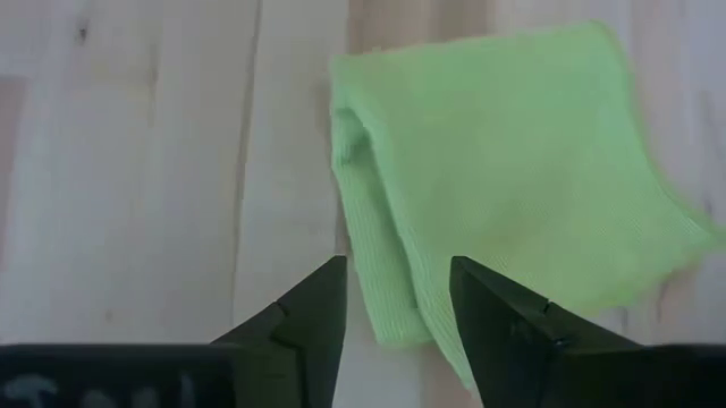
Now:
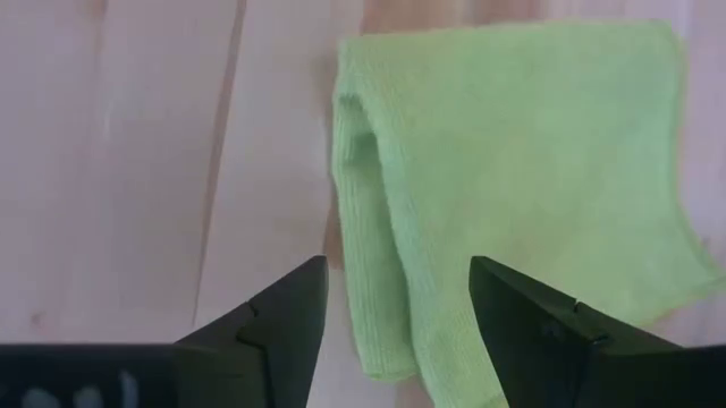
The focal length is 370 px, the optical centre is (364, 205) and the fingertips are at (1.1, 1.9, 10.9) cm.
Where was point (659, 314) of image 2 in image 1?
[661, 276]
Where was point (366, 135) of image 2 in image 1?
[360, 137]
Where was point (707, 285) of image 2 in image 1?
[705, 242]
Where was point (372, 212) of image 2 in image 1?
[370, 201]
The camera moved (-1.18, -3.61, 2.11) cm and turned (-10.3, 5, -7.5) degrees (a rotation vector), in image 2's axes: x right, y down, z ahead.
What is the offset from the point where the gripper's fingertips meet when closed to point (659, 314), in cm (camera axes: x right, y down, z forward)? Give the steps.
Match in image 1: (661, 276)
Lens distortion: small
Corrected for the turn = (661, 276) rotated by (10.3, -5, 7.5) degrees = (598, 239)
Disparity in y = 239 − 314 = -75 px
Pixels from centre = 239 − 205 = 34 px
Depth = (focal length × move down − pixels from centre × move ahead) / disparity = (370 × (-3.61) − 34 × 2.11) / (-75) = (-1335.7 − 71.74) / (-75) = -1407.44 / (-75) = 18.8 cm
Right of the camera ≈ 15.2 cm
Down from the camera ≈ 5.6 cm
From the fingertips = (right, down, depth) − fingertips = (15.2, 5.6, 18.8) − (1.1, 1.9, 10.9) = (14.1, 3.7, 7.9) cm
Would closing now pinch that exact spot? no
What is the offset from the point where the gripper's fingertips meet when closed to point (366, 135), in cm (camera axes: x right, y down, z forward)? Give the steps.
Match in image 1: (360, 137)
Lens distortion: small
Corrected for the turn = (360, 137) rotated by (10.3, -5, 7.5) degrees = (341, 63)
Disparity in y = 63 − 135 = -72 px
Pixels from centre = 63 − 205 = -142 px
Depth = (focal length × move down − pixels from centre × move ahead) / disparity = (370 × (-3.61) − (-142) × 2.11) / (-72) = (-1335.7 − (-299.62)) / (-72) = -1036.08 / (-72) = 14.4 cm
Right of the camera = (x − centre x) × depth / focal length = (366 − 364) × 14.4 / 370 = 0.1 cm
Down from the camera = (y − centre y) × depth / focal length = (135 − 205) × 14.4 / 370 = -2.7 cm
From the fingertips = (right, down, depth) − fingertips = (0.1, -2.7, 14.4) − (1.1, 1.9, 10.9) = (-1.0, -4.6, 3.5) cm
Would closing now pinch that exact spot? no
